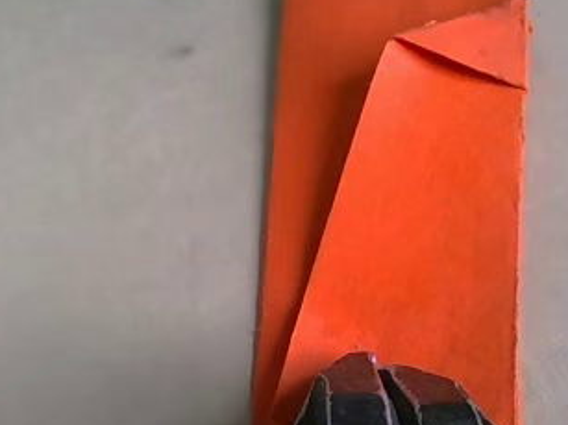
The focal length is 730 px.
(1) Along the viewing direction, how far away is the spot at <554, 359>? (Unit: cm) Leave out the unit.
Solution: 10.6
(2) How far is the spot at <261, 270> located from the spot at <539, 316>? (Unit: cm) Leave out the unit.
Solution: 4.4
(3) Between the spot at <526, 37> and the spot at <261, 270>, which is further from where the shot was taken?
Solution: spot at <526, 37>
